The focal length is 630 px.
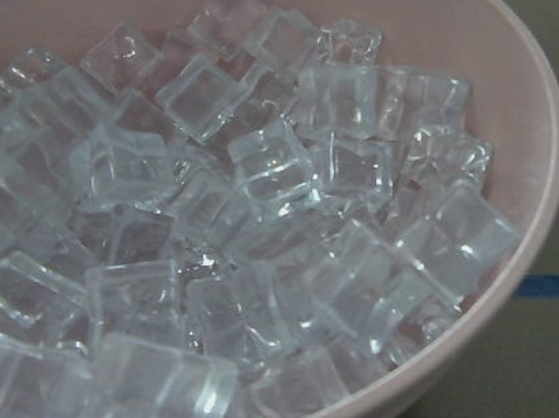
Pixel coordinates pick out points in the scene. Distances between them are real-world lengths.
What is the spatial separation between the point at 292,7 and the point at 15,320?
0.469ft

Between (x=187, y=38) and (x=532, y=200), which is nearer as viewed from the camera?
(x=532, y=200)

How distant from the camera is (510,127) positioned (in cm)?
17.7

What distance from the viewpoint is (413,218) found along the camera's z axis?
181mm

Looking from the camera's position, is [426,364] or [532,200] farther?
[532,200]

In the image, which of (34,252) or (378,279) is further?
(34,252)

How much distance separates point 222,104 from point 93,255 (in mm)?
67

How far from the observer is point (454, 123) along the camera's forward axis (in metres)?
0.19

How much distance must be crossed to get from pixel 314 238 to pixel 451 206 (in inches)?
1.72

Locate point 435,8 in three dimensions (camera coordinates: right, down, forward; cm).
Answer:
(5.2, -6.7, 20.6)

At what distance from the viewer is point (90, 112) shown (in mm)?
209

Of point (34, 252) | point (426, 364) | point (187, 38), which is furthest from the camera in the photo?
point (187, 38)

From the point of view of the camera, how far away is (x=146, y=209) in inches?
7.63

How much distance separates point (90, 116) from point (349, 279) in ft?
0.34

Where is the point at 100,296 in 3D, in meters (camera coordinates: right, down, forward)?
(-0.045, 0.022, 0.167)

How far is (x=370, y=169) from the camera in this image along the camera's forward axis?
190 mm

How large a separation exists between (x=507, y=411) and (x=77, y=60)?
191 millimetres

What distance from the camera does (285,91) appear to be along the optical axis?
22.8 centimetres

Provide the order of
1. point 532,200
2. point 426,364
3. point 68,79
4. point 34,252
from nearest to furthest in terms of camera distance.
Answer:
1. point 426,364
2. point 532,200
3. point 34,252
4. point 68,79

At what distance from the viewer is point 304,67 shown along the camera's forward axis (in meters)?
0.23

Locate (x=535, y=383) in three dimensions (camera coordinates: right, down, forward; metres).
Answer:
(0.084, 0.057, 0.205)

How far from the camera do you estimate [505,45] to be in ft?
0.58

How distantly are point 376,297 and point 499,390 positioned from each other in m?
0.08
